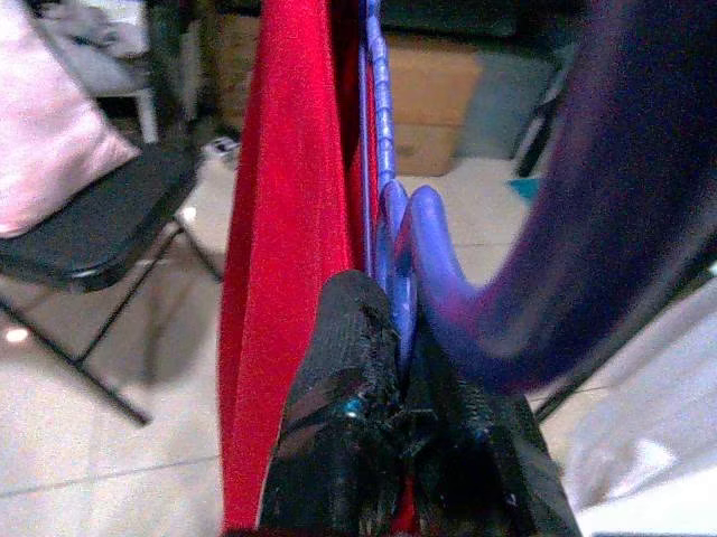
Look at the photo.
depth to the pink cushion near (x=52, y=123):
69 centimeters
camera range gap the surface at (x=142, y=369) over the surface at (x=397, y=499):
88 centimeters
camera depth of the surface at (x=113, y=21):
109 centimeters
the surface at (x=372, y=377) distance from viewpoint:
6 centimeters
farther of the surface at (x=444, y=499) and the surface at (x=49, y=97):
the surface at (x=49, y=97)
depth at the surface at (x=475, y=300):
7 centimeters
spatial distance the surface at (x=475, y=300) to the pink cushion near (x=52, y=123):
82 centimeters
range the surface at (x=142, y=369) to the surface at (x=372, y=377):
102 centimeters
